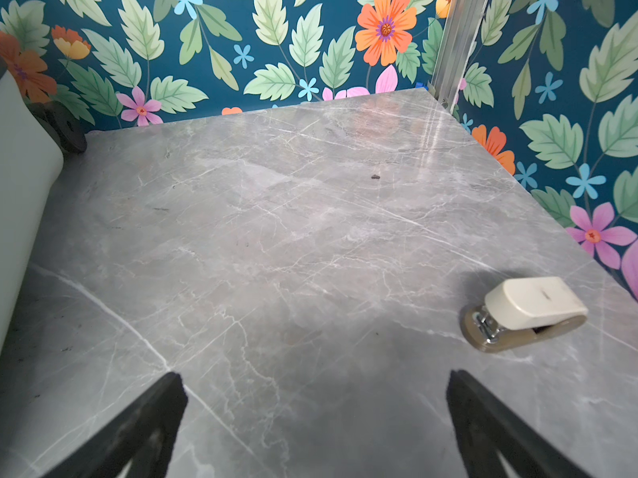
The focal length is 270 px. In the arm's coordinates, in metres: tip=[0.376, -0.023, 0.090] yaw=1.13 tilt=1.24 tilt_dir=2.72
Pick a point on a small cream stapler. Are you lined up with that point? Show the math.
Small cream stapler: at (526, 310)
Where the gripper would land if lowered straight down: (321, 429)
Offset right in the picture ≈ 0.112 m
Offset up in the picture ≈ 0.039 m
Picture right, in the arm's axes = (cos(yaw), sin(yaw)) = (cos(1.13), sin(1.13)) = (0.427, 0.904)
Picture up, in the arm's axes = (-sin(yaw), cos(yaw)) = (-0.904, 0.427)
Move = offset right · picture right + offset up · picture up = 0.112 · (0.427, 0.904) + 0.039 · (-0.904, 0.427) = (0.013, 0.118) m
Target = tip + move = (0.376, -0.023) + (0.013, 0.118) = (0.389, 0.095) m
Distance to move = √(0.013² + 0.118²) = 0.119 m
Lined up (within 0.02 m)? 0.119 ≥ 0.02, so no
